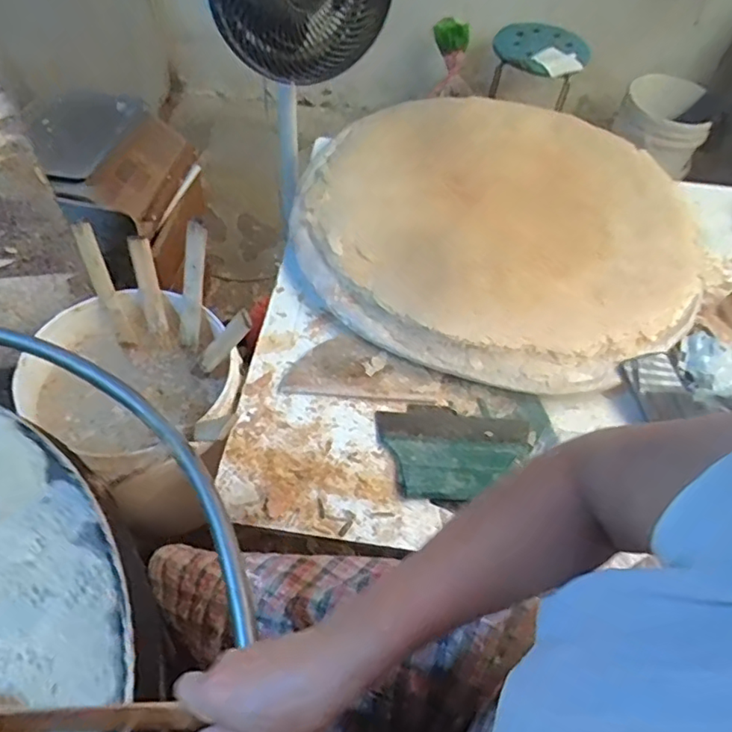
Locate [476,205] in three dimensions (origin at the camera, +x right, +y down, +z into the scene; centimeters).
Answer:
(19.2, -27.7, 100.4)

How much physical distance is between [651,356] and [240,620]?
663 millimetres

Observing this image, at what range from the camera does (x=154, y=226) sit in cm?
130.1

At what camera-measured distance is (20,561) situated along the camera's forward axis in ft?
1.516

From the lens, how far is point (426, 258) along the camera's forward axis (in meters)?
0.892

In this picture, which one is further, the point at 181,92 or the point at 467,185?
the point at 181,92

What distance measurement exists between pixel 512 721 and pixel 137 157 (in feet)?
4.334

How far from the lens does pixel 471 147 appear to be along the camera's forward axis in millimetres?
1062

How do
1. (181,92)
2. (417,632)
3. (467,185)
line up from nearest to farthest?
(417,632)
(467,185)
(181,92)

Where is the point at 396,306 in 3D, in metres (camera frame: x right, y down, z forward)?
(0.044, -0.086, 0.837)

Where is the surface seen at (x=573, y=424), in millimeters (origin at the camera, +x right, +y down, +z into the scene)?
(283, 80, 792)

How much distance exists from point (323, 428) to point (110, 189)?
0.785 metres

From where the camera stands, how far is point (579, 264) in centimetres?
90.0

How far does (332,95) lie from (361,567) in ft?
7.206

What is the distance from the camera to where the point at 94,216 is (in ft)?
3.805

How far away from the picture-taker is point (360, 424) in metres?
0.777

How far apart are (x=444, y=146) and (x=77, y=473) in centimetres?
82.6

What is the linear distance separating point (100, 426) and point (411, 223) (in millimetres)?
549

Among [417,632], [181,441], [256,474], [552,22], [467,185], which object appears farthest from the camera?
[552,22]

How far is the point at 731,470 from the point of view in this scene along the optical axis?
0.261 m

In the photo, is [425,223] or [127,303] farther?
[425,223]

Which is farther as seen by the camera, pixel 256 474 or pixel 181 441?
pixel 256 474

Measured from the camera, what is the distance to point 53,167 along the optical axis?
4.304ft
